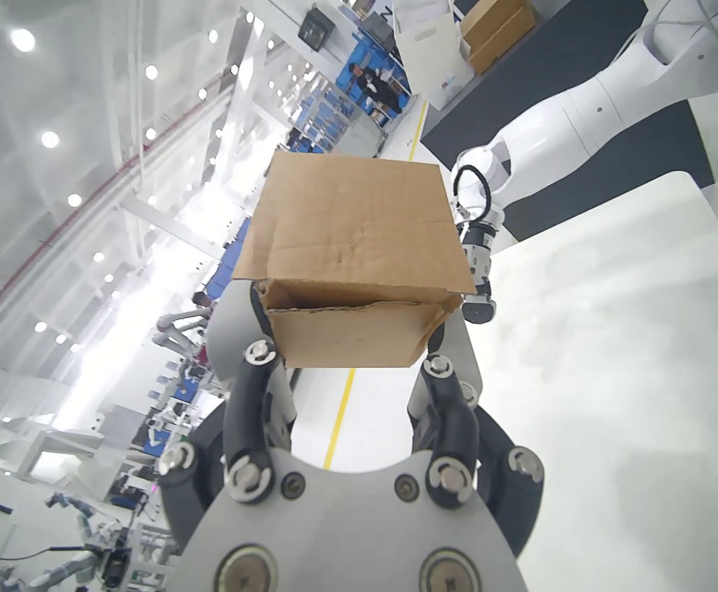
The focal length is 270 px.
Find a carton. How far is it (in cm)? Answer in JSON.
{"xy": [352, 251], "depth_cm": 9.9}
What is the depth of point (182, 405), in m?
6.348
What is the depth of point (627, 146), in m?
0.857
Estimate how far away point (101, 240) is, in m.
6.054
